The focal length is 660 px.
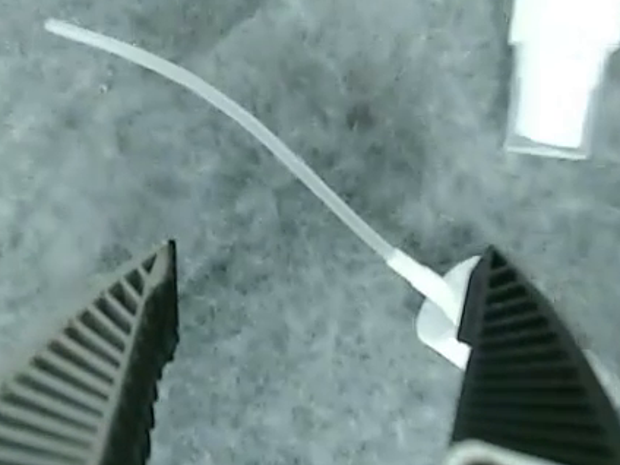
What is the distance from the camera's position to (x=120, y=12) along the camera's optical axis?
140mm

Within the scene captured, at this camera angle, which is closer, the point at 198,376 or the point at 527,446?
the point at 527,446

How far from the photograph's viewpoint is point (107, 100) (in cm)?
14.2

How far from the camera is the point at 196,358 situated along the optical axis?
5.83 inches

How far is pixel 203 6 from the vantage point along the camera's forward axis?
0.461 feet

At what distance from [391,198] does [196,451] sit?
7.1cm

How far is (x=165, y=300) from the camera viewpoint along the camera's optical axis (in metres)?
0.117

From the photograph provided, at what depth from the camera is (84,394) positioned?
92 mm

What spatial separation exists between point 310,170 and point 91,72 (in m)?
0.053

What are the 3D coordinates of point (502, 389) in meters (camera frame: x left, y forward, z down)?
(-0.027, 0.098, 0.022)

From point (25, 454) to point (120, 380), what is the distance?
0.66 inches

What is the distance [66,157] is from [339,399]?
82 millimetres

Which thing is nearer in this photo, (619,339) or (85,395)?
(85,395)

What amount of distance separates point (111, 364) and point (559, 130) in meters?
0.102

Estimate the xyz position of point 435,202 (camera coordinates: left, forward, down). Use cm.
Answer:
(-2.7, 14.6, -0.7)

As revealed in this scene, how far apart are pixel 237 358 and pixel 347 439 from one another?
0.099 ft

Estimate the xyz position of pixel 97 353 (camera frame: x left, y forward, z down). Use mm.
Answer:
(33, 100, 19)

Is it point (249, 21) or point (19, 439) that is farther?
point (249, 21)

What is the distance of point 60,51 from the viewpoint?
0.140 m

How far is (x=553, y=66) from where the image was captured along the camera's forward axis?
0.457 feet

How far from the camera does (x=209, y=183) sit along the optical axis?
5.68 inches
